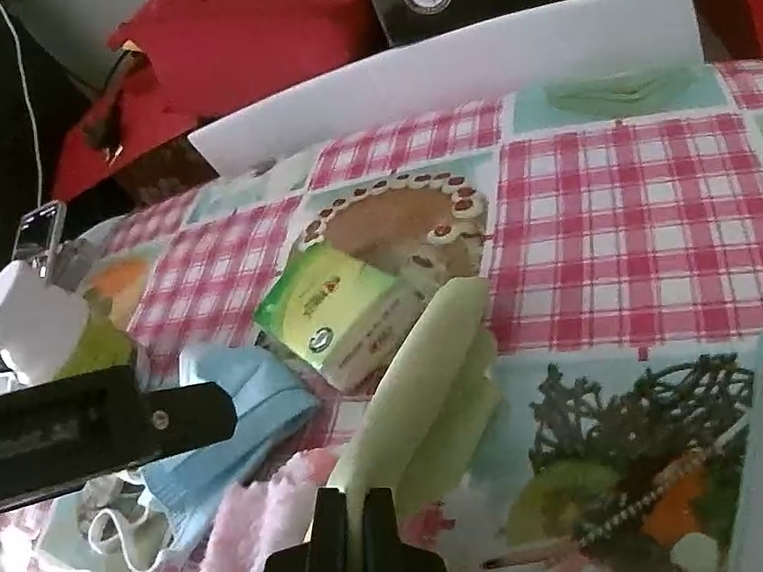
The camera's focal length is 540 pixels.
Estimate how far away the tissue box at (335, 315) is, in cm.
21.2
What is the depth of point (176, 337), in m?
0.306
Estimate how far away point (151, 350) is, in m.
0.314
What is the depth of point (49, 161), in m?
0.601
